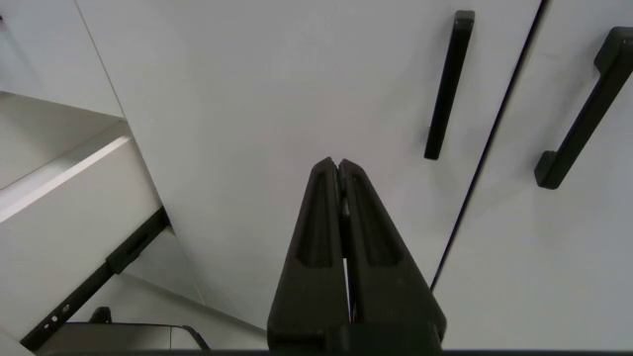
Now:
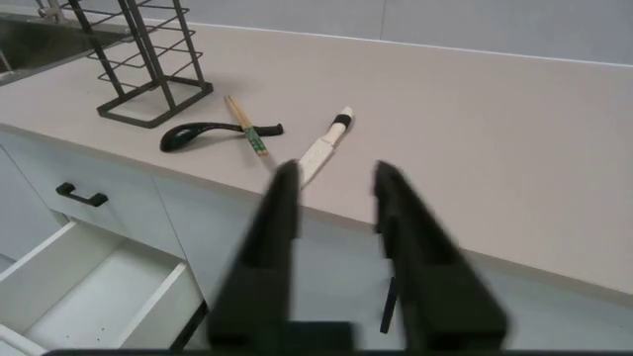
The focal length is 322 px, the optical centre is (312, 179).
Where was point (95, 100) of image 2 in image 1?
out of view
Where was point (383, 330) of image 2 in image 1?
[429, 156]
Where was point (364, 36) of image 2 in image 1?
out of view
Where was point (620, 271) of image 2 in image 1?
out of view
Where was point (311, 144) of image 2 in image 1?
out of view
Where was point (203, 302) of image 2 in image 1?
[161, 212]
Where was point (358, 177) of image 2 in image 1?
out of view
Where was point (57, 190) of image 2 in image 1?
out of view
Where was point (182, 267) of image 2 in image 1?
[123, 142]
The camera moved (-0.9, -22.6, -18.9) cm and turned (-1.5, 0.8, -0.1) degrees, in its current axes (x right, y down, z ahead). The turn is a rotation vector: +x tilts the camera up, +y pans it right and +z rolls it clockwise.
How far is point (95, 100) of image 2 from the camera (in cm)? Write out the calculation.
In image 1: out of view, so can't triangulate
Depth ≈ 54.4 cm
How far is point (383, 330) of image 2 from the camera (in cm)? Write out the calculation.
In image 1: (429, 156)
Lens distortion: small
Corrected for the turn = (429, 156) rotated by (1.5, -0.8, 0.1) degrees = (424, 148)
Parallax in y = 148 − 330 = -182 px
Pixels from centre = 148 − 179 = -31 px
Depth = (focal length × move down − pixels from centre × move ahead) ÷ parallax = (322 × (-22.6) − (-31) × (-18.9)) ÷ (-182) = (-7277.2 − 585.9) ÷ (-182) = -7863.1 ÷ (-182) = 43.2 cm
